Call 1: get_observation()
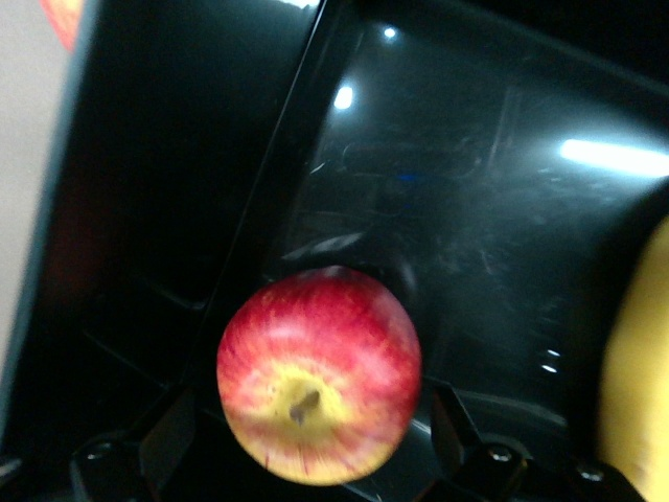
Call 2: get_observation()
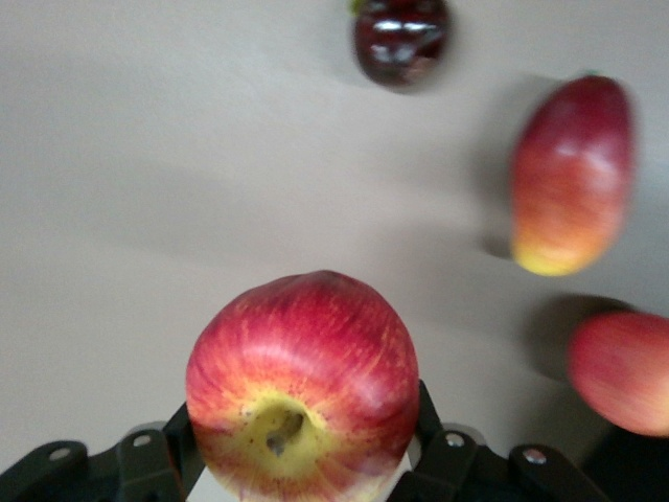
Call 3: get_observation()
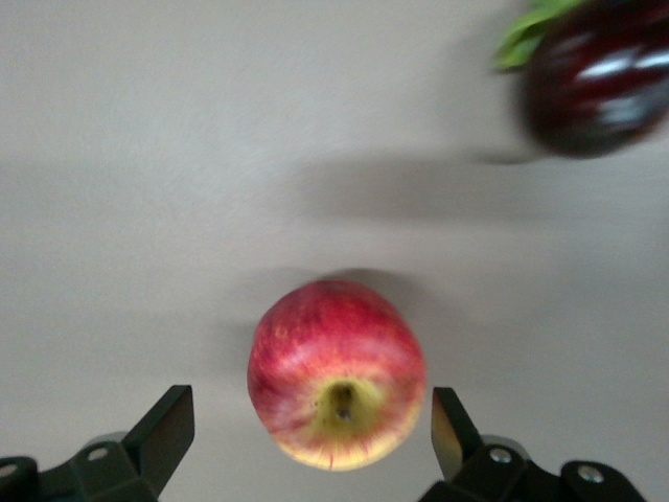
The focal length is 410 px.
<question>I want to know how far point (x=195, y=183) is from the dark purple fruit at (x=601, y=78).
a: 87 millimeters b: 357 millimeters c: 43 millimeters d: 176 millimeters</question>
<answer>d</answer>
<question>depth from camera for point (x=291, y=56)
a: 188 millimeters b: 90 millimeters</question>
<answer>a</answer>
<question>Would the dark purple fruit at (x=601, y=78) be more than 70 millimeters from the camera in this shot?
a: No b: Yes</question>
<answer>b</answer>
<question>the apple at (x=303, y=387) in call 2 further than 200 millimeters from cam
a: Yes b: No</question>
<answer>b</answer>
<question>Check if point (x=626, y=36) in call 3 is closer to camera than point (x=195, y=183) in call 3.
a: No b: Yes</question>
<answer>b</answer>
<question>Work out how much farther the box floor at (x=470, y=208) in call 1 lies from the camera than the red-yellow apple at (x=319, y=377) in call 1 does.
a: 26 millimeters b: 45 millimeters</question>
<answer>b</answer>
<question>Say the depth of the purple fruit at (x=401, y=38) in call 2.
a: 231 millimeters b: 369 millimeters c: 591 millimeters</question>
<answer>a</answer>
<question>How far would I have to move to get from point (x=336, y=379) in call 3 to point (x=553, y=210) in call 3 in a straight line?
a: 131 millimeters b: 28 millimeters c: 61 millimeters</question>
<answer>a</answer>
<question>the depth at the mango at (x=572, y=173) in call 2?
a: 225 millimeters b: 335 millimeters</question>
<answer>a</answer>
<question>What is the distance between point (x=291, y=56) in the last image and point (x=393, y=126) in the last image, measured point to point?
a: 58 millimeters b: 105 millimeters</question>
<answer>a</answer>
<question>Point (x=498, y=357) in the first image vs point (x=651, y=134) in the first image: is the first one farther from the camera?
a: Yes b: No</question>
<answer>a</answer>
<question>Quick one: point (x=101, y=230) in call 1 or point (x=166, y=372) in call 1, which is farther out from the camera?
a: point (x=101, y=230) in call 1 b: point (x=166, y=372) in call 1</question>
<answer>b</answer>
